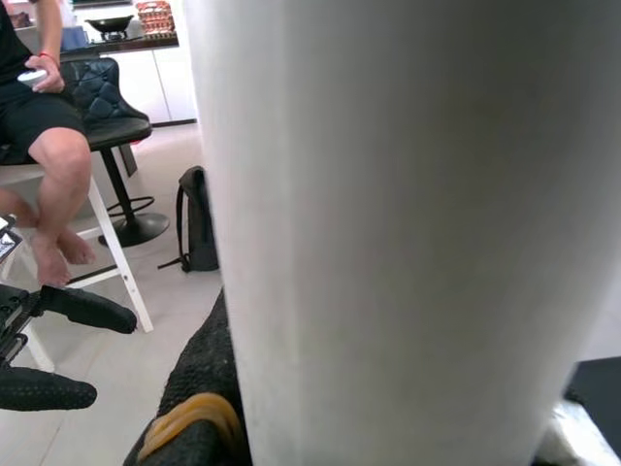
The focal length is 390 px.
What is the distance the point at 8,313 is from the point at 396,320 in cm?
33.1

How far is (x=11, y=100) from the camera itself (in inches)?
39.28

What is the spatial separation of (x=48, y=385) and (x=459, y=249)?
0.287m

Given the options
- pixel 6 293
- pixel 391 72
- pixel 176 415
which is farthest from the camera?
pixel 6 293

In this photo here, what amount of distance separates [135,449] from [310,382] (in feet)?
0.102

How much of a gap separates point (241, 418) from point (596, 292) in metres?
0.058

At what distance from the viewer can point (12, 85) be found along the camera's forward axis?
994 mm

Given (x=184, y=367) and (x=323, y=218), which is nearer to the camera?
(x=323, y=218)

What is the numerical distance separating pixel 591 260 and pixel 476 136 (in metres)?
0.024

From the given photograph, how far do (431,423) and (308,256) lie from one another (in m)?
0.032

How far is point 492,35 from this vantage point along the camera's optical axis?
0.116 ft

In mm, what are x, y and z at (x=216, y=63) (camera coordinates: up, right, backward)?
(20, -11, -47)

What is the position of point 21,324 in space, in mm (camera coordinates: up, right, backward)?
(-72, -214, -288)

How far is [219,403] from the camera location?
0.217 ft

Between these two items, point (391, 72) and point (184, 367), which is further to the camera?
point (184, 367)

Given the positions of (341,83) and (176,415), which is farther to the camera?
(176,415)

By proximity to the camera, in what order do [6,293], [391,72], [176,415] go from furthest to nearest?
[6,293] > [176,415] > [391,72]

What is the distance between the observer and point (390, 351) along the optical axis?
51 millimetres

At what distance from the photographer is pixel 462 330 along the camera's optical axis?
0.160 feet

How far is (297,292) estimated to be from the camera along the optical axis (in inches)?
2.02

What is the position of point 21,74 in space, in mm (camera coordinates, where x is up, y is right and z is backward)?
(394, -743, -1002)

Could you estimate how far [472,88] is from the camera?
3.8 centimetres

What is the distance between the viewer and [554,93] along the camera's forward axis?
0.126ft
